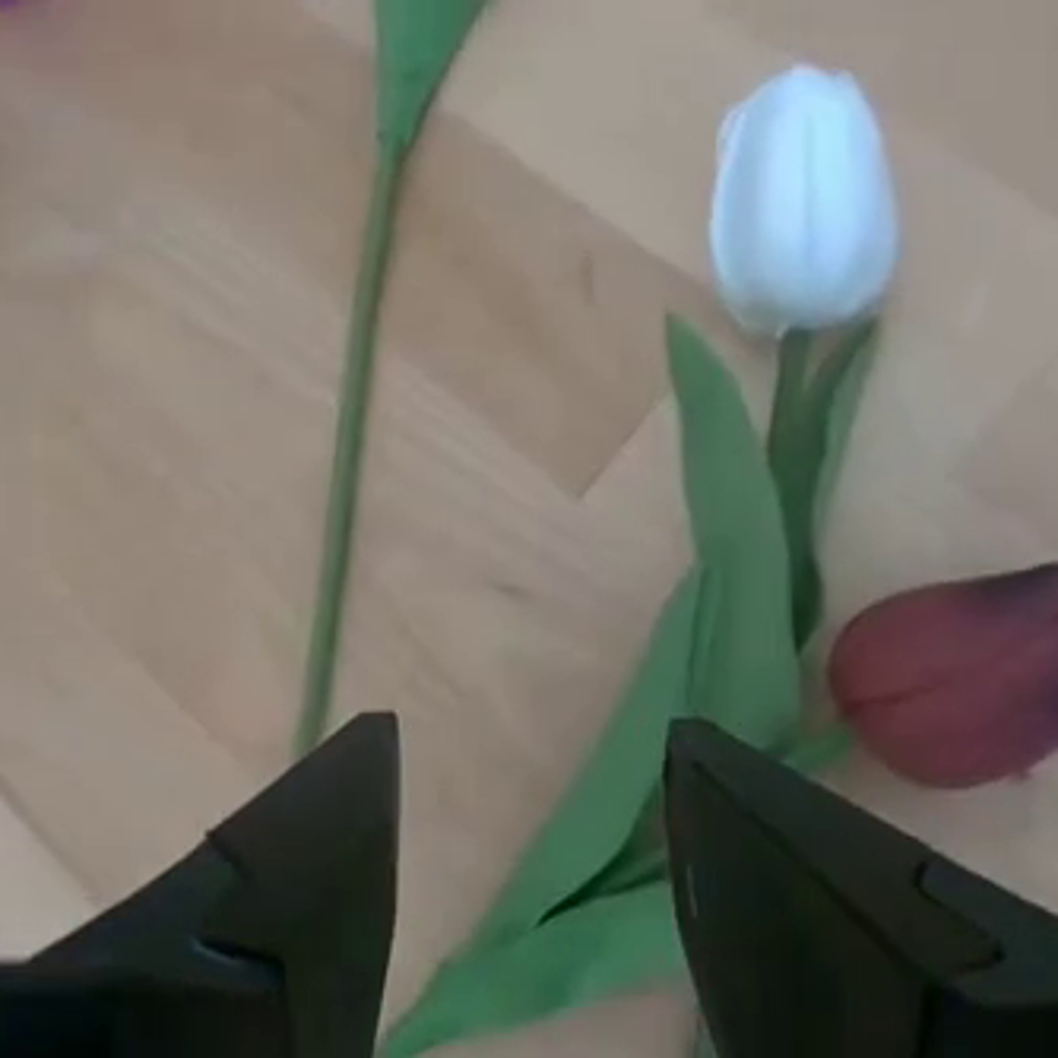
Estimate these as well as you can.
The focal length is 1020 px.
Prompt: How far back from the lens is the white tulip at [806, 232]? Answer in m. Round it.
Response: About 0.17m.

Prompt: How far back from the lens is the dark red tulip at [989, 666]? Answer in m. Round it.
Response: About 0.16m.

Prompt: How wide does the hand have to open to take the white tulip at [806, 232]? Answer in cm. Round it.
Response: About 3cm.

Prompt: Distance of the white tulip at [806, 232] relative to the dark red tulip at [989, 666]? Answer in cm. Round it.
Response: About 8cm.

